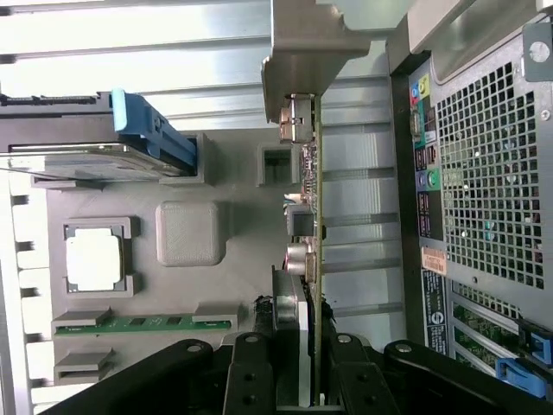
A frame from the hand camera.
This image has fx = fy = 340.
pixel of the gpu: [310, 217]
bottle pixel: Not in the image
distance camera to the spot at pixel [62, 214]: 11.1 inches
